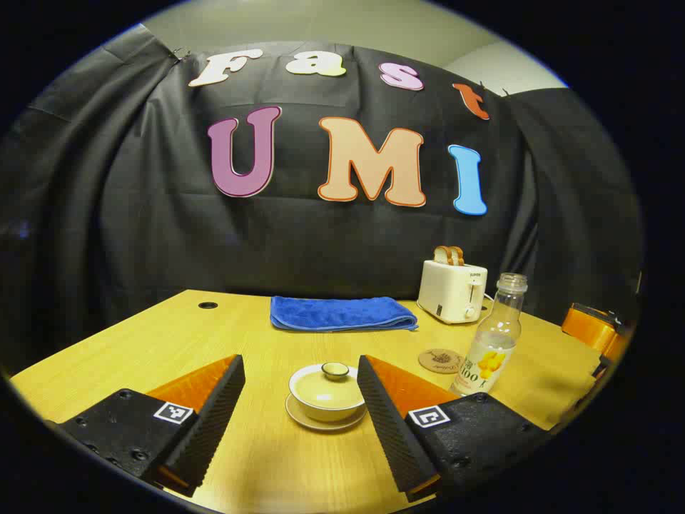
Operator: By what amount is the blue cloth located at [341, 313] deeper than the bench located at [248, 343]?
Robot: 13.7 centimeters
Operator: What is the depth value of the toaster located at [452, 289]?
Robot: 52.1 centimeters
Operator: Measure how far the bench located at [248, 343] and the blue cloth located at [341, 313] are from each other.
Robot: 22.1 centimeters
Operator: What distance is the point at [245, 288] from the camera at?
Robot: 66.8 centimeters
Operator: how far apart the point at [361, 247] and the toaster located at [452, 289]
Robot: 30.1 centimeters
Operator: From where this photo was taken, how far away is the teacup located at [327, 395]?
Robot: 17.4 centimeters
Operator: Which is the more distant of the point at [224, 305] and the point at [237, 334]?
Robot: the point at [224, 305]
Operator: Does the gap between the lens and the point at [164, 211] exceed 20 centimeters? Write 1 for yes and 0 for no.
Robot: 1
